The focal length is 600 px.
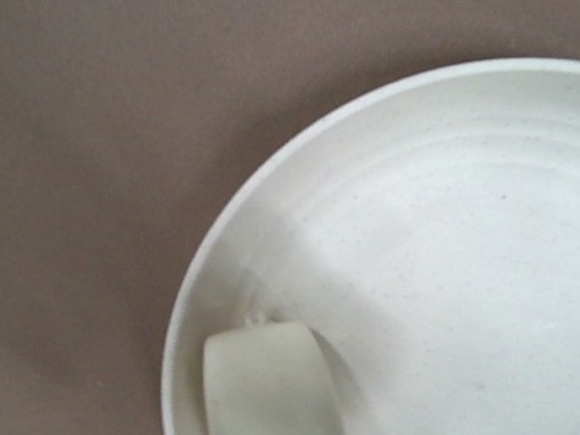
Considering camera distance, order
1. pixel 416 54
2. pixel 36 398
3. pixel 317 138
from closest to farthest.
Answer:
1. pixel 317 138
2. pixel 416 54
3. pixel 36 398

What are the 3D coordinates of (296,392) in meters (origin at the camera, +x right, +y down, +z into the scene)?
(0.002, 0.048, 0.160)

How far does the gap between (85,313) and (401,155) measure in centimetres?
11.4

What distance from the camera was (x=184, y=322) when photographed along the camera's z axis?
0.167 m

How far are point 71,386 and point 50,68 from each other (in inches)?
4.07

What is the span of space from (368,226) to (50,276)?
105 mm

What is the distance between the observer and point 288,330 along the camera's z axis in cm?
17.2

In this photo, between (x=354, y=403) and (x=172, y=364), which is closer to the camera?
(x=172, y=364)

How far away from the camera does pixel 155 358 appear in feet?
0.651

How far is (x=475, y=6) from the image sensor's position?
0.584 feet

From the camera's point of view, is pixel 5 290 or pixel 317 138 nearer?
pixel 317 138

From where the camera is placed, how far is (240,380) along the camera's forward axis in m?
0.160

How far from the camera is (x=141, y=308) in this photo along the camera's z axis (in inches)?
7.72

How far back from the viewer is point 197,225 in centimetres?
19.2

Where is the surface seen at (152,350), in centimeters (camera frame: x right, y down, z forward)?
(-4.6, 4.5, 19.8)

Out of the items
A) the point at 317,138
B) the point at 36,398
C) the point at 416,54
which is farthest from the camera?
the point at 36,398

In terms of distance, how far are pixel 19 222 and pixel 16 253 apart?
1.0 centimetres

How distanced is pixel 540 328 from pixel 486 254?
30mm

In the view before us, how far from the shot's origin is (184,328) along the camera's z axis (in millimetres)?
168

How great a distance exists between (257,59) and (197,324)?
0.080 meters

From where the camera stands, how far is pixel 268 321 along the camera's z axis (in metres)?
0.189

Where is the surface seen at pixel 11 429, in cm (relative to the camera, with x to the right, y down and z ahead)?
(-9.8, 7.4, 20.4)

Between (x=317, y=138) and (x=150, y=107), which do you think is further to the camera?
(x=150, y=107)
